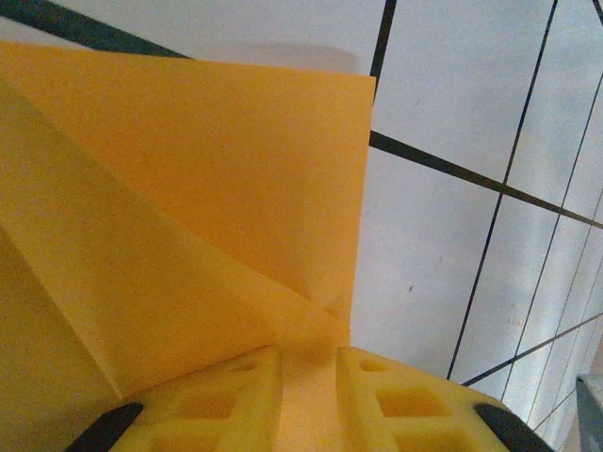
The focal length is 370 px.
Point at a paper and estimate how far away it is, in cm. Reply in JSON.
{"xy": [181, 195], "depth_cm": 6.7}
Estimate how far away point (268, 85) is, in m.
0.072
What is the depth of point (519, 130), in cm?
15.9
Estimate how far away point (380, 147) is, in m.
0.101
